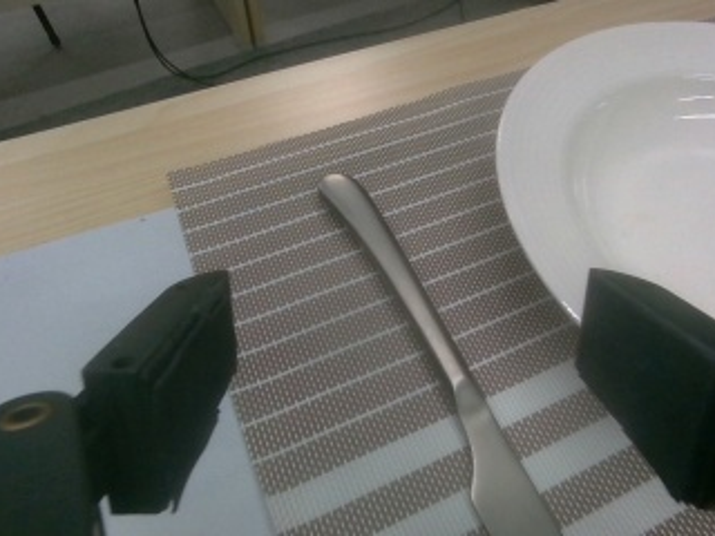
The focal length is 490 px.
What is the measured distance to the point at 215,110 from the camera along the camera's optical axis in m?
0.28

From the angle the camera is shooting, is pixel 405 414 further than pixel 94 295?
No

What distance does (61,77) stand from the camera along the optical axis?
1.22 m

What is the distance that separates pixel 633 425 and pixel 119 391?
8.2 cm

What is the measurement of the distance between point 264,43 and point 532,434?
1313 mm

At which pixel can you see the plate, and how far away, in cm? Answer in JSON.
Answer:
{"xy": [669, 168], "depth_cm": 22.0}

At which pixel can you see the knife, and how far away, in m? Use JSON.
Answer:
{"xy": [432, 331], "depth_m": 0.181}

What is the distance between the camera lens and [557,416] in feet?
0.55

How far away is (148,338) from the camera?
0.233 ft

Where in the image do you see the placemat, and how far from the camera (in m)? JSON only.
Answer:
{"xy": [311, 369], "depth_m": 0.176}

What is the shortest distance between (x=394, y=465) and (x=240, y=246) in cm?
10.6

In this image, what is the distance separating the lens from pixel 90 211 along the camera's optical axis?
9.39 inches

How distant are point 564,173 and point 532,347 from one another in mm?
71

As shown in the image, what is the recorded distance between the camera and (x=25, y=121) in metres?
1.14

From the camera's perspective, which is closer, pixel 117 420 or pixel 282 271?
pixel 117 420

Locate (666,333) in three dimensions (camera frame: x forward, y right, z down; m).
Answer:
(0.075, 0.048, 0.010)

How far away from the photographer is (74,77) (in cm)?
121.7

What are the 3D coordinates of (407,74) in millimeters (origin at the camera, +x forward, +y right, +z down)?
(297, 31, -118)

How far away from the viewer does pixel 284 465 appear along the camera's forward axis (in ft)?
0.52

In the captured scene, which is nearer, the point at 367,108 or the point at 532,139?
the point at 532,139
